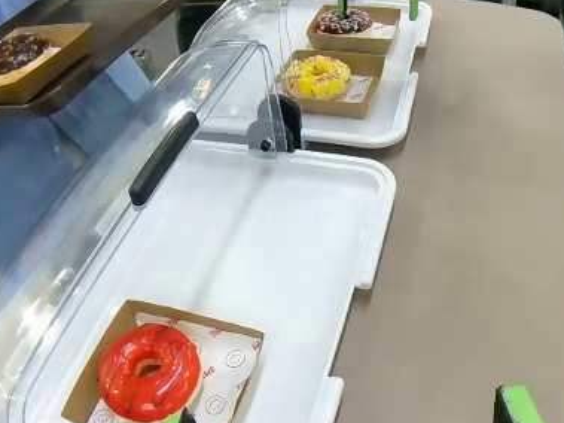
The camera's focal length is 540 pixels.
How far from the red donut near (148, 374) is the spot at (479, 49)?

73.2 cm.

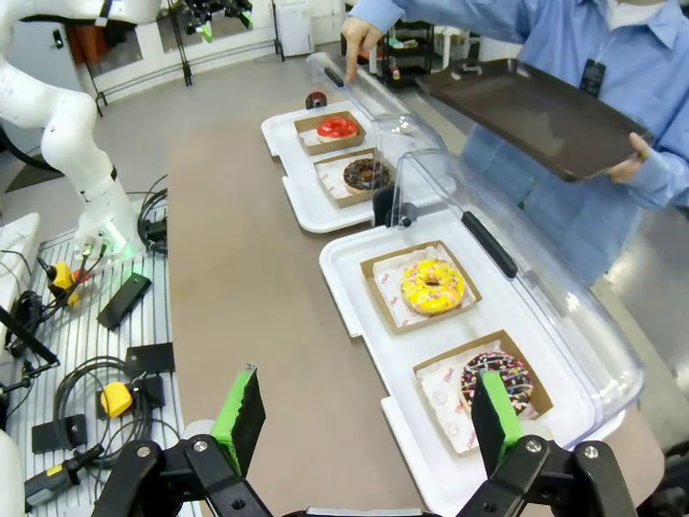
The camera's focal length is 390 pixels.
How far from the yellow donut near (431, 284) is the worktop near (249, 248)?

32.0 cm.

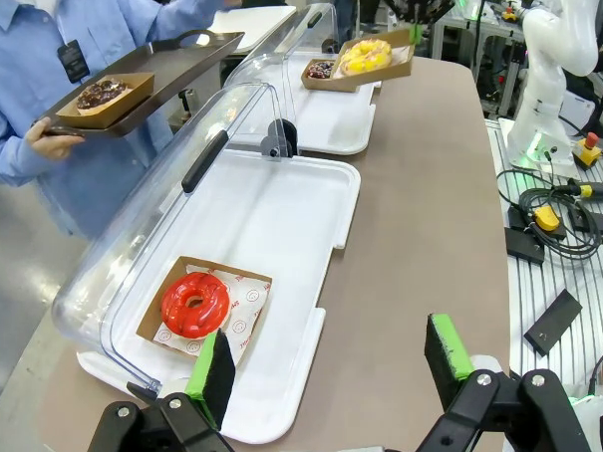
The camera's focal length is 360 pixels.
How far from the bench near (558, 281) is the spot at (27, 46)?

112.5 cm.

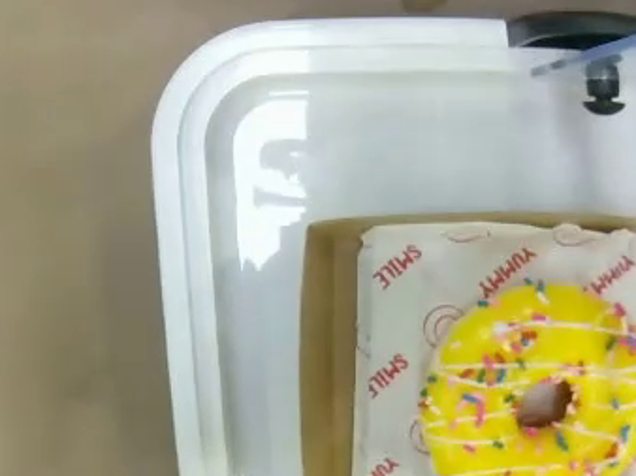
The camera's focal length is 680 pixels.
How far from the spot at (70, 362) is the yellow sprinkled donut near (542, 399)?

19.4 cm.

